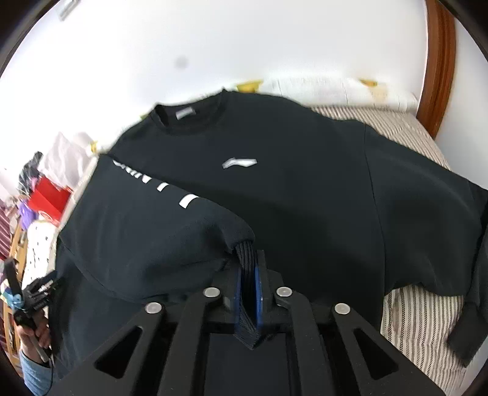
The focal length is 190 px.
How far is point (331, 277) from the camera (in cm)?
14.3
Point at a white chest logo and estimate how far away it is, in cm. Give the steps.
Position in the image: (244, 162)
Opposite edges: (222, 163), (257, 161)
Apparent size = sqrt((257 - 222)^2 + (163 - 161)^2) = 35 px
Actual size: about 4.7 cm
Depth = focal length * actual size / apparent size = 190 * 4.7 / 35 = 25.5 cm
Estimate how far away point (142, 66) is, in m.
0.294
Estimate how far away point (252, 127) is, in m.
0.286
